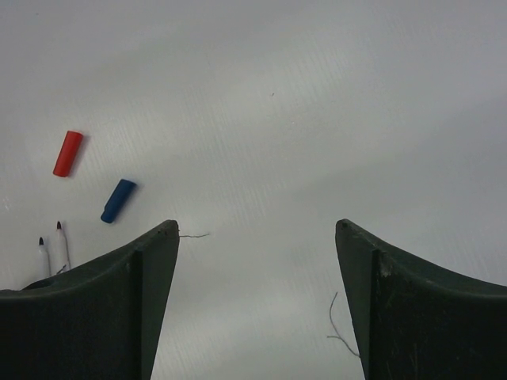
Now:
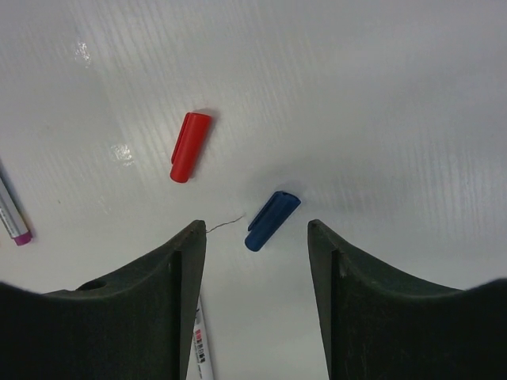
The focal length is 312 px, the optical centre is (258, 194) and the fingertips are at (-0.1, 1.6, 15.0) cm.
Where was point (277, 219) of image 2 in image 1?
[122, 198]
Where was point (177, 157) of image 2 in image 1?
[59, 157]
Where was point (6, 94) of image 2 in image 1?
out of view
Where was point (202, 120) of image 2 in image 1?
[77, 137]
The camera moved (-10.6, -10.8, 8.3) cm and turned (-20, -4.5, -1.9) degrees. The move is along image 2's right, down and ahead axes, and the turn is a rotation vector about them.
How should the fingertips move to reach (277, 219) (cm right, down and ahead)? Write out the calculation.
Same point in image 1: (122, 198)
Lens distortion: small
Corrected for the turn = (122, 198) rotated by (20, 4.5, 1.9) degrees = (145, 82)
Shift in y = 82 - 219 = -137 px
Pixels from centre = 82 - 194 = -112 px
Depth = (focal length * move down - pixels from centre * move ahead) / shift = (312 * (-10.8) - (-112) * 8.3) / (-137) = (-3369.6 - (-929.6)) / (-137) = -2440 / (-137) = 17.8 cm
Right of the camera = (x - centre x) * depth / focal length = (277 - 258) * 17.8 / 312 = 1.1 cm
Down from the camera = (y - centre y) * depth / focal length = (219 - 194) * 17.8 / 312 = 1.4 cm
Offset = (right, down, depth) - fingertips = (1.1, 1.4, 17.8) - (-0.1, 1.6, 15.0) = (1.2, -0.2, 2.8) cm
Would the fingertips close on that exact spot? no
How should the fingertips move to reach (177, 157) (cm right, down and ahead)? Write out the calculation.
Same point in image 1: (59, 157)
Lens distortion: small
Corrected for the turn = (59, 157) rotated by (20, 4.5, 1.9) degrees = (75, 35)
Shift in y = 35 - 157 = -122 px
Pixels from centre = 35 - 194 = -159 px
Depth = (focal length * move down - pixels from centre * move ahead) / shift = (312 * (-10.8) - (-159) * 8.3) / (-122) = (-3369.6 - (-1319.7)) / (-122) = -2049.9 / (-122) = 16.8 cm
Right of the camera = (x - centre x) * depth / focal length = (177 - 258) * 16.8 / 312 = -4.4 cm
Down from the camera = (y - centre y) * depth / focal length = (157 - 194) * 16.8 / 312 = -2.0 cm
Offset = (right, down, depth) - fingertips = (-4.4, -2.0, 16.8) - (-0.1, 1.6, 15.0) = (-4.3, -3.6, 1.8) cm
Would the fingertips close on that exact spot? no
